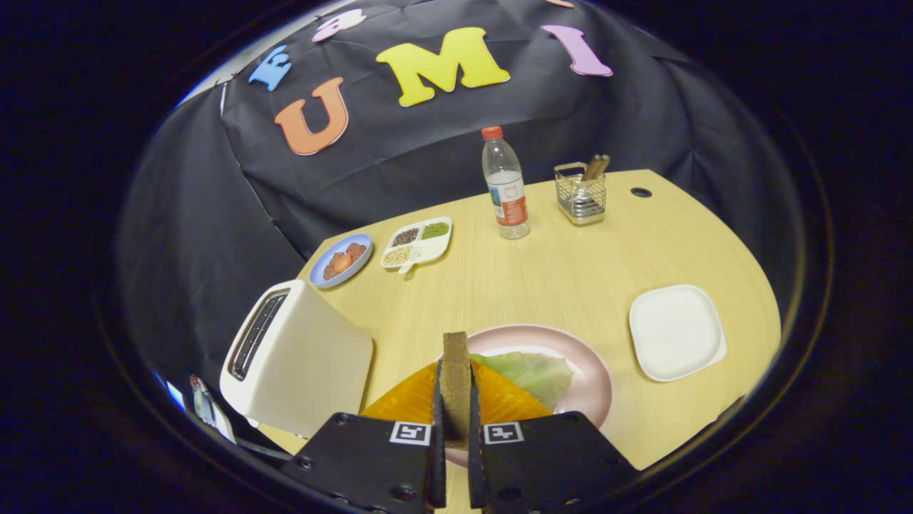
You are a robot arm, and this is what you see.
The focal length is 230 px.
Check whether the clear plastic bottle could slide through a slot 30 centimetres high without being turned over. Yes.
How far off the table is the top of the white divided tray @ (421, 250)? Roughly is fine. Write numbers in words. Two centimetres.
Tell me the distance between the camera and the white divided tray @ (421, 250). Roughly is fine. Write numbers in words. Forty-seven centimetres.
